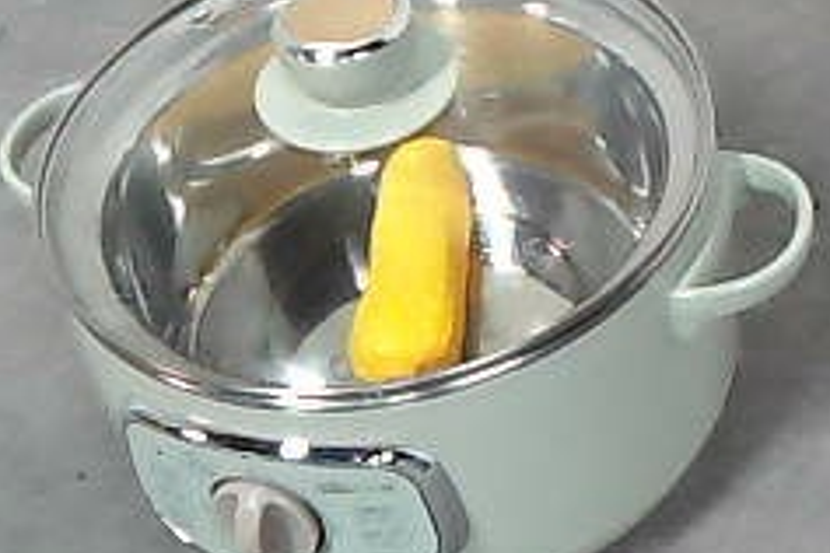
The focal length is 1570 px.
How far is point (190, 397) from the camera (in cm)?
50.6
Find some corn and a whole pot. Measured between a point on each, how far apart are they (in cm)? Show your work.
Corn: pixel (418, 257), depth ≈ 59.4 cm
Whole pot: pixel (400, 428), depth ≈ 49.4 cm
Difference across the image ≈ 6.7 cm
Depth difference = 59.4 - 49.4 = 10.0 cm
Distance = sqrt(difference across the image^2 + depth difference^2) = sqrt(6.7^2 + 10.0^2) = 12.0 cm
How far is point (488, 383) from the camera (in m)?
0.485
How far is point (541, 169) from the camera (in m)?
0.626
